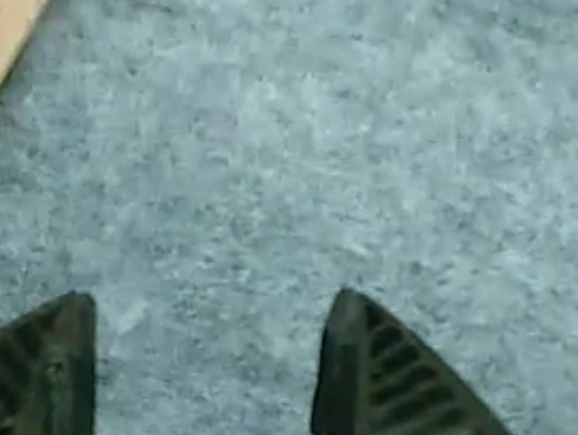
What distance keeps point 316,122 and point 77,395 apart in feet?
0.284

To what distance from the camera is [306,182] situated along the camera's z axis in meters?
0.185

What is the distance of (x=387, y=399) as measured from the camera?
0.350 feet

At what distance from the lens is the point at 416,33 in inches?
7.40

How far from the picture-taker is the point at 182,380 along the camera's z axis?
18.4 centimetres

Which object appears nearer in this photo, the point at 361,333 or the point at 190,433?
the point at 361,333

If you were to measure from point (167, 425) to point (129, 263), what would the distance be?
1.26 inches

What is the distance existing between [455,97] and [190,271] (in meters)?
0.061

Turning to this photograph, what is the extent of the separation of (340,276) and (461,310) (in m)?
0.025

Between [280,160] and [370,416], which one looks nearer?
[370,416]

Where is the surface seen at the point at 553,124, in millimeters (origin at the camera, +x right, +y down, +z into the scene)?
(51, -18, 196)

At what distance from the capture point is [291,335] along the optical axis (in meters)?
0.187

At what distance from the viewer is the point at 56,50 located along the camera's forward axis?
0.173m

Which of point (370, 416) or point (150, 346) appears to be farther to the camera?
point (150, 346)

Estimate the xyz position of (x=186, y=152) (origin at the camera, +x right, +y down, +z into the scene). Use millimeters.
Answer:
(-19, -12, 179)

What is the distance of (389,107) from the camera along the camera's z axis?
7.39 inches

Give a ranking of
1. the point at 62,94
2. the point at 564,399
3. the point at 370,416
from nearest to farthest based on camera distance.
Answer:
1. the point at 370,416
2. the point at 62,94
3. the point at 564,399

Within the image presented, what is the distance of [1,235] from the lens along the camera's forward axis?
0.173 m

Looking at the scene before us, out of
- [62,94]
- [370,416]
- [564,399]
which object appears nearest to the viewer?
[370,416]

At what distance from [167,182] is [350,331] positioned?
0.228 ft

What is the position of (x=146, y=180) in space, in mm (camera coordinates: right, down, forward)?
(-26, -7, 178)

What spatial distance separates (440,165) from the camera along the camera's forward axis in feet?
0.625
